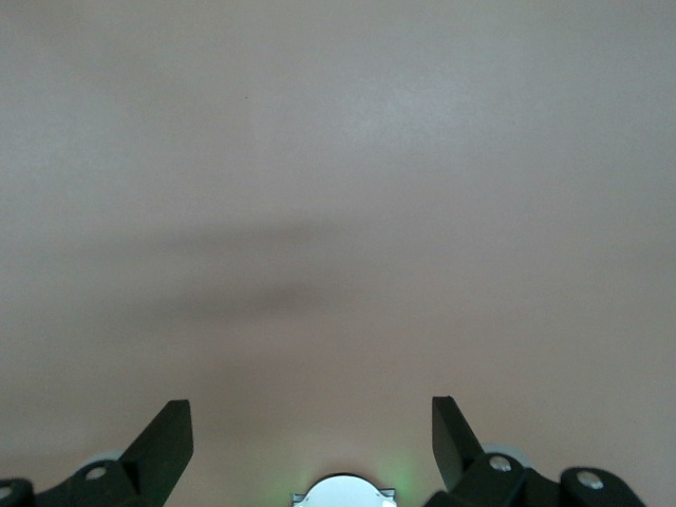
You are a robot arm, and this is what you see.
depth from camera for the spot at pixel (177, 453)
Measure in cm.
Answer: Approximately 13.8 cm.
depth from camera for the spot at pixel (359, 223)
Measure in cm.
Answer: Approximately 61.9 cm.
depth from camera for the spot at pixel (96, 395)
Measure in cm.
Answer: Approximately 68.4 cm.
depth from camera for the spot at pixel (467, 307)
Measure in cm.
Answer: Approximately 64.9 cm.
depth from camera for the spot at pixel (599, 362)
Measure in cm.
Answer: Approximately 66.9 cm.
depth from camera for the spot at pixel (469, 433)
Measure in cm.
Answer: Approximately 12.2 cm.
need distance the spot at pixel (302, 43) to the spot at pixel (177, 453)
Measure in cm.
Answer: 55.9 cm
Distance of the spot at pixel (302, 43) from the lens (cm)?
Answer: Depth: 56.4 cm.
